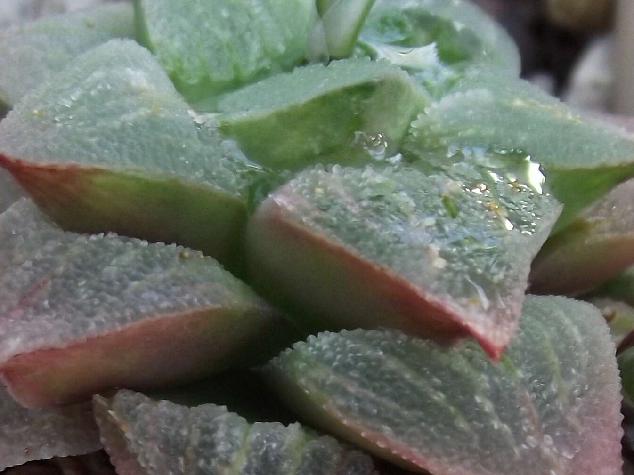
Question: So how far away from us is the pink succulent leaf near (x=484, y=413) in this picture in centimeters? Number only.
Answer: 9.3

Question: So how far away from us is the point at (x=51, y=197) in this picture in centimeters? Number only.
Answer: 9.6

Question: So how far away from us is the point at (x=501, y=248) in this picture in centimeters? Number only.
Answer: 9.3

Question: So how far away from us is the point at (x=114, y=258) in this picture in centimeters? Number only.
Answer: 9.5

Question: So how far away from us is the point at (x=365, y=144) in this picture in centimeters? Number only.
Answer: 10.0

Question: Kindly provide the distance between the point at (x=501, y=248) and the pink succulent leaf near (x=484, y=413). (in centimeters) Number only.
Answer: 0.8

